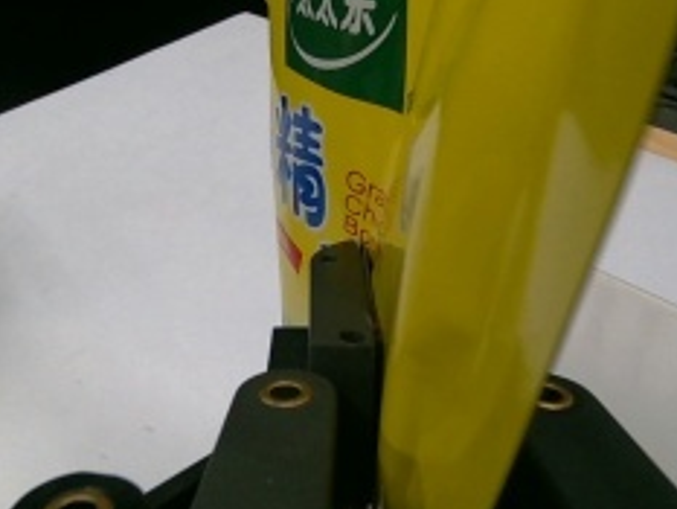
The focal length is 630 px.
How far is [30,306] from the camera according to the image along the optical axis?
356 millimetres

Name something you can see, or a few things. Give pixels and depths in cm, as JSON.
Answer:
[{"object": "pouch", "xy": [466, 216], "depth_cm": 5.7}]

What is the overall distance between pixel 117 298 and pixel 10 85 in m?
0.586

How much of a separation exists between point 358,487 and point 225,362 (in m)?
0.232

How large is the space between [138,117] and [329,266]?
1.488 feet

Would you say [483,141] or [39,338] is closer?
[483,141]

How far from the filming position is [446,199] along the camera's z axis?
0.196ft

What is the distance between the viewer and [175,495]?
2.62 inches

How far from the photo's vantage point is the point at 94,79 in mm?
588

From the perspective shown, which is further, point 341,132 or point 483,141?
point 341,132

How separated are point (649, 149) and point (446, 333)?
1.298 ft

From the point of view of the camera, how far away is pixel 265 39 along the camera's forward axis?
1.985 feet

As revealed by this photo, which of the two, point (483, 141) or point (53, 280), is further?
point (53, 280)

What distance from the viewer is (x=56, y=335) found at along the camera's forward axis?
1.101 feet

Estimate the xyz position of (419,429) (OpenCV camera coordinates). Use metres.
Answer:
(0.009, 0.019, 0.068)

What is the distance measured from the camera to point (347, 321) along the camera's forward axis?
91 mm

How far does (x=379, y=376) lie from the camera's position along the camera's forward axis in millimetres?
85

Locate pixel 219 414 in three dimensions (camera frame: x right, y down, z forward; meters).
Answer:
(-0.054, 0.072, 0.282)
